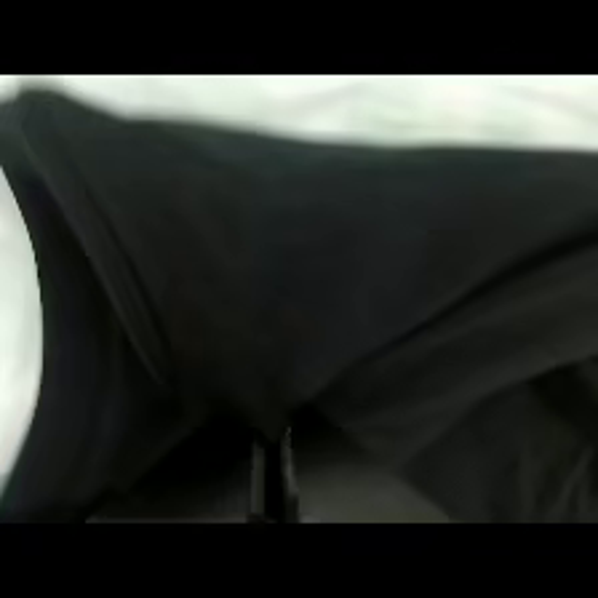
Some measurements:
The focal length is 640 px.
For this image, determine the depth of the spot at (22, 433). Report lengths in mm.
210
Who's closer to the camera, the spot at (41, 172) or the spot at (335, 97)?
spot at (41, 172)
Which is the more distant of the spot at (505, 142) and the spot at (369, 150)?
spot at (505, 142)
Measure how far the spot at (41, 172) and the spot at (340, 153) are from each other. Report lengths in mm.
120
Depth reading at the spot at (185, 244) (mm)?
234
